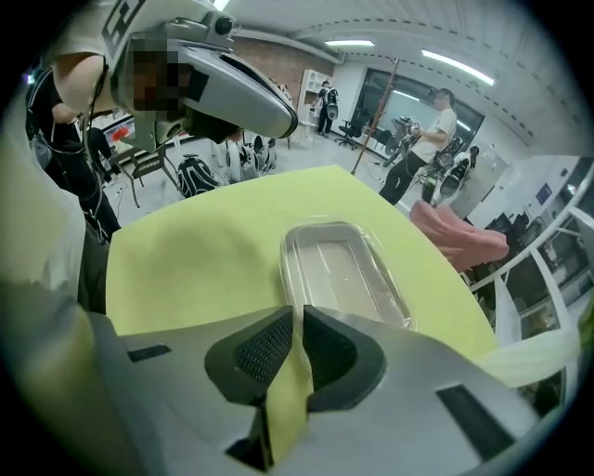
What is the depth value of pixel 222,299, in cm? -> 15.8 centimetres
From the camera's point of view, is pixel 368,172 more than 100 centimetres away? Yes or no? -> yes
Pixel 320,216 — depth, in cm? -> 26.8 centimetres
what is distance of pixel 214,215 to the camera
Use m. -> 0.230 metres
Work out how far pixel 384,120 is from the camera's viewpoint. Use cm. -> 292.9 centimetres
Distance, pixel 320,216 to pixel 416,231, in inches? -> 10.0 inches
